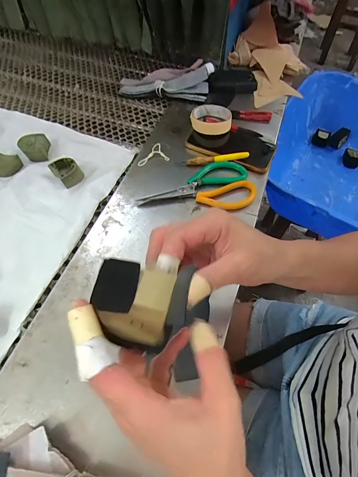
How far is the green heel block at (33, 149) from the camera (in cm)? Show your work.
Edges: (17, 146), (50, 146)
Physical size: about 6.0 cm
Apparent size = 50 - 17 = 33 px
Focal length: about 260 px
Distance = focal length * physical size / apparent size = 260 * 6.0 / 33 = 47.3 cm
